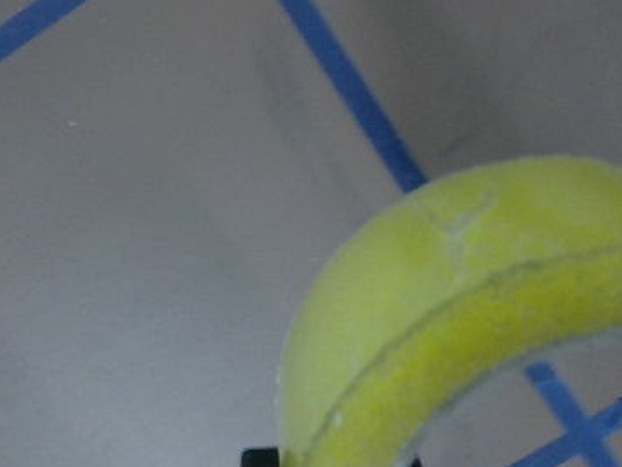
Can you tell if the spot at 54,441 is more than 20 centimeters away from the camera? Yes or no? yes
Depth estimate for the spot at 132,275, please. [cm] 29.5 centimeters
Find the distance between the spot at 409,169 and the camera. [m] 0.289 meters
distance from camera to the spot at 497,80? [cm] 28.3 centimeters
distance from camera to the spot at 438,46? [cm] 28.0 centimeters
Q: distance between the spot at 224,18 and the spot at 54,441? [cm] 17.2 centimeters
